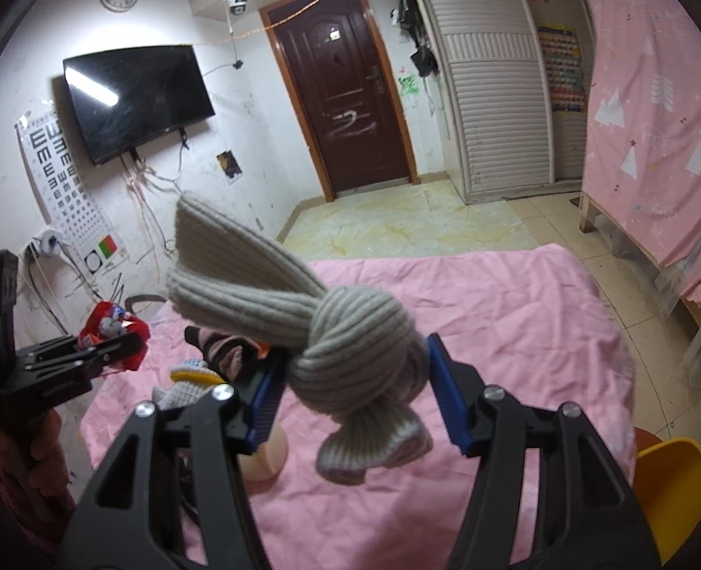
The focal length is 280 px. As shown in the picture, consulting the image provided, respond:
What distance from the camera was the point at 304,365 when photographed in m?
0.09

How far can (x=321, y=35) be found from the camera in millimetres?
1647

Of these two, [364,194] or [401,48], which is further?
[364,194]

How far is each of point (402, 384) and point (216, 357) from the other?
18.2 cm

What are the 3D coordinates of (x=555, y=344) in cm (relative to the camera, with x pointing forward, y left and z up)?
(16.3, -15.2, -4.6)

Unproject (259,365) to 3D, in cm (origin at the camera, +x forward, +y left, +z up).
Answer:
(9.3, 3.2, -2.9)

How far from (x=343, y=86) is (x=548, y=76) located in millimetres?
1683

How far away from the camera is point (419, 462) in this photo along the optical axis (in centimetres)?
14.3

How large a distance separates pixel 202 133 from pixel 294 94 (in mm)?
1046

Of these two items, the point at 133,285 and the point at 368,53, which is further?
the point at 368,53

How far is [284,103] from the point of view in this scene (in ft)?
6.73

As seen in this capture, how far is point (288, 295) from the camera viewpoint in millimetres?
98

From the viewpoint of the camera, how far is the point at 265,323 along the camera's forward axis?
92mm

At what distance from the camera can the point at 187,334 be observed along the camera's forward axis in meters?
0.25

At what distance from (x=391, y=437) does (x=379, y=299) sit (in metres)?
0.05

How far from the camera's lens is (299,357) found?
3.72 inches

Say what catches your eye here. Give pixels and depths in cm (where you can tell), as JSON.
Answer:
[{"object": "white-yellow glove", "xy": [190, 381], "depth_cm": 18.4}, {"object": "knotted beige knit sock", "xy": [308, 331], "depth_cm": 9.4}, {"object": "yellow bin", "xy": [671, 495]}]
